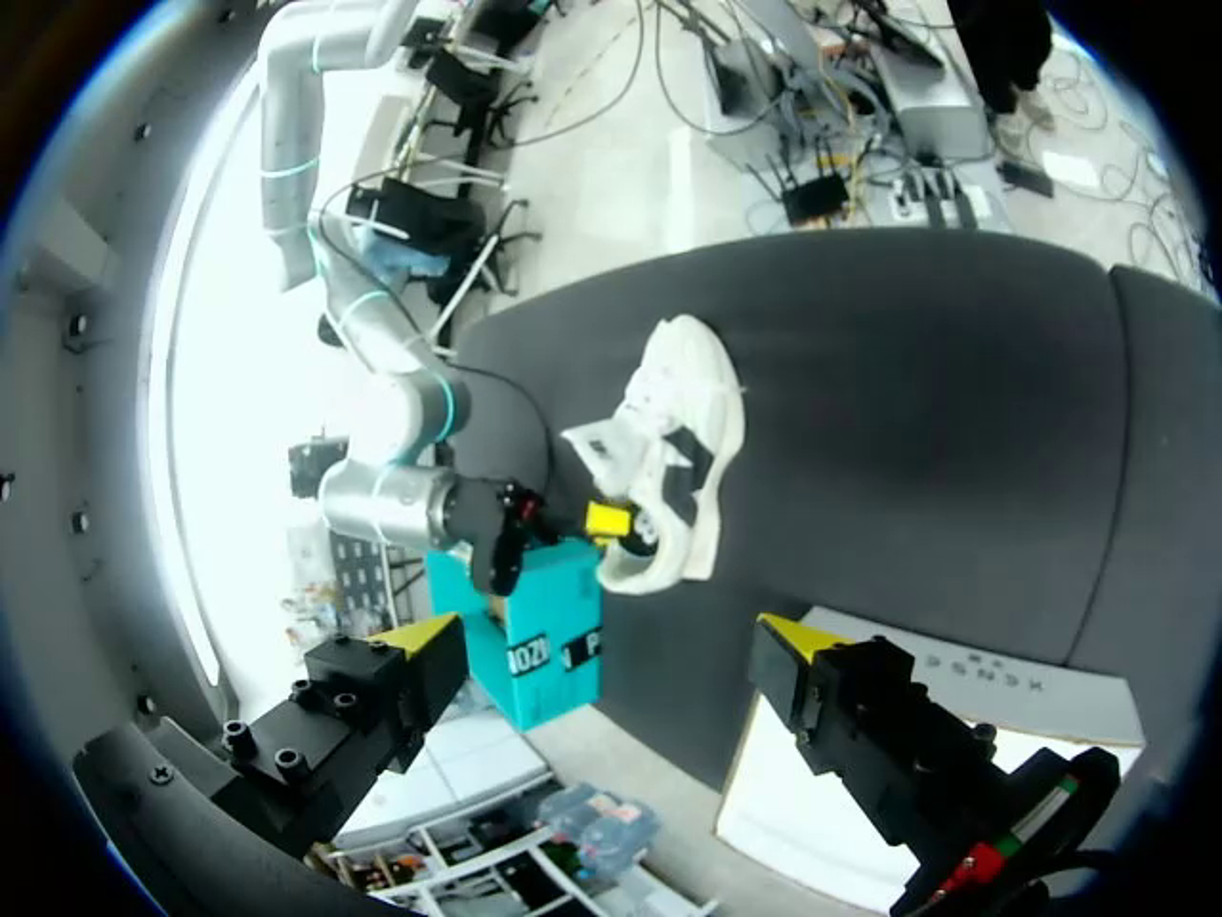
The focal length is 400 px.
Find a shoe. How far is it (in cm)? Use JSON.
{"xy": [663, 449], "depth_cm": 38.1}
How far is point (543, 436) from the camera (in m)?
0.668
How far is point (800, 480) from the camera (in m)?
0.349
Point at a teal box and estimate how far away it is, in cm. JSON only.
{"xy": [537, 660], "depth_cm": 51.5}
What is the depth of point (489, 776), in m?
2.240
